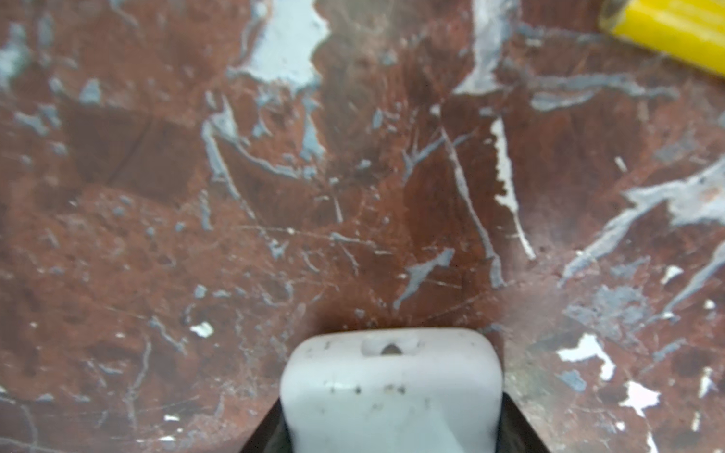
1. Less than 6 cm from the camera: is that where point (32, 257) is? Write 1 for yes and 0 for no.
0
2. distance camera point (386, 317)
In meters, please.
Approx. 0.088 m
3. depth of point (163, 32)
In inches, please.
Approx. 2.8 in
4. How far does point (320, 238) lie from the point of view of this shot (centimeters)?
Approx. 8.3 cm
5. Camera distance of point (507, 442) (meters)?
Approx. 0.072 m
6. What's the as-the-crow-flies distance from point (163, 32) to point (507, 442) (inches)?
Approx. 4.4 in
